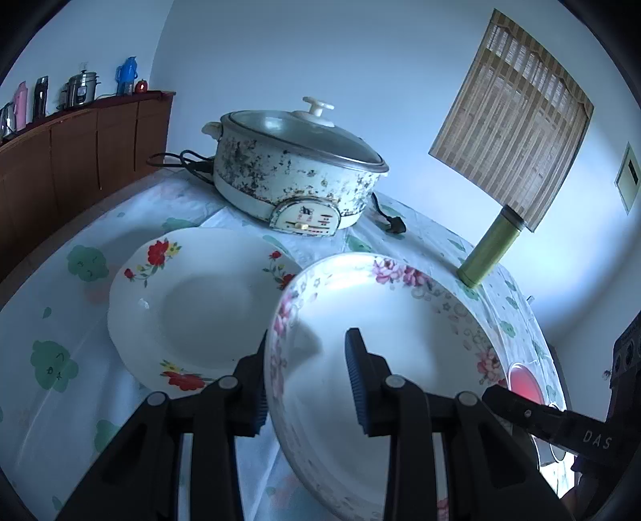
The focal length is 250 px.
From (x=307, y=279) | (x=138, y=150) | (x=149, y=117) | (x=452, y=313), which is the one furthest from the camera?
(x=138, y=150)

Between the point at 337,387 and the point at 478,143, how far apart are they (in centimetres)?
191.6

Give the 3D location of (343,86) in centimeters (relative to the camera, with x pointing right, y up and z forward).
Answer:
(20.3, 126.2, 128.3)

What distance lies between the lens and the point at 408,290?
0.18 meters

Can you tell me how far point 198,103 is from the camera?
151.1 cm

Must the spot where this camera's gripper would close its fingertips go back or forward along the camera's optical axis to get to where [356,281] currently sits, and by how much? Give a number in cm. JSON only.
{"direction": "forward", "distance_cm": 3.3}

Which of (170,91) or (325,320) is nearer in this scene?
(325,320)

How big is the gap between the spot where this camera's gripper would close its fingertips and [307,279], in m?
0.03

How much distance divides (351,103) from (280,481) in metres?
1.81

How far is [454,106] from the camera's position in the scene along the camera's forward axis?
3.872 ft

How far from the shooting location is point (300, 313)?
13.3cm

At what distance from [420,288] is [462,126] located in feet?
5.83

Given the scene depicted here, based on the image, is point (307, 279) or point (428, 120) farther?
point (428, 120)

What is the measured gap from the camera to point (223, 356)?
174 millimetres

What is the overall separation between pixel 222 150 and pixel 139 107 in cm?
188.2

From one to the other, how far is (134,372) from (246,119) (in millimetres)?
344

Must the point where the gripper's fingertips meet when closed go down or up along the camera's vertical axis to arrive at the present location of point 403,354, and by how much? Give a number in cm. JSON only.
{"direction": "down", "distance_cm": 2.1}

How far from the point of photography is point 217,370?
16.2cm

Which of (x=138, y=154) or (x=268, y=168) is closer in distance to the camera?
(x=268, y=168)

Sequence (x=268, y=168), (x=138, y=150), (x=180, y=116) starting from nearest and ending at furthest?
1. (x=268, y=168)
2. (x=138, y=150)
3. (x=180, y=116)

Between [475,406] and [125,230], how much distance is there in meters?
0.35

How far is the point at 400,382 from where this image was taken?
0.08 metres

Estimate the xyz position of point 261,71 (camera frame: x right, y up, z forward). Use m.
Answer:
(-0.380, 1.474, 1.299)

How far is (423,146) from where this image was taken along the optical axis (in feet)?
4.64

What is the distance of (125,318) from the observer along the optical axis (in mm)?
139

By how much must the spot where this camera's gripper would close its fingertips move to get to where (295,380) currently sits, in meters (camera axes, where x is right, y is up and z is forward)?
(-0.009, -0.018, -0.018)

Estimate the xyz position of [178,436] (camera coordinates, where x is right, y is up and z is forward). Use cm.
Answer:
(-4.7, -5.6, 6.1)
